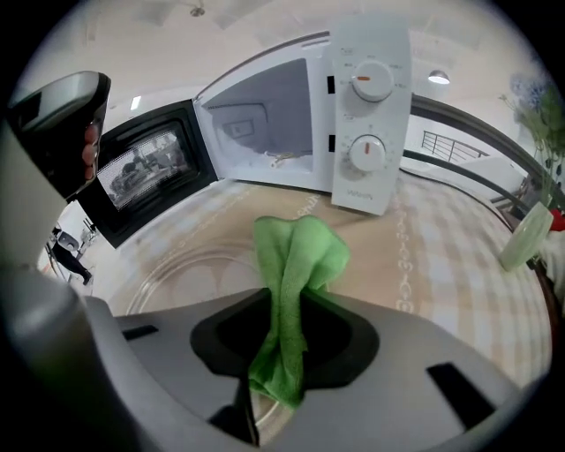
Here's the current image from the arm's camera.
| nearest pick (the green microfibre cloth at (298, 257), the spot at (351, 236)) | the green microfibre cloth at (298, 257) |
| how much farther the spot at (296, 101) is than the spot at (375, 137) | 21.6 cm |
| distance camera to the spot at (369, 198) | 16.1 cm |
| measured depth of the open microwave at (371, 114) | 9.9 cm |
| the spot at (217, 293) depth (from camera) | 12.7 cm |
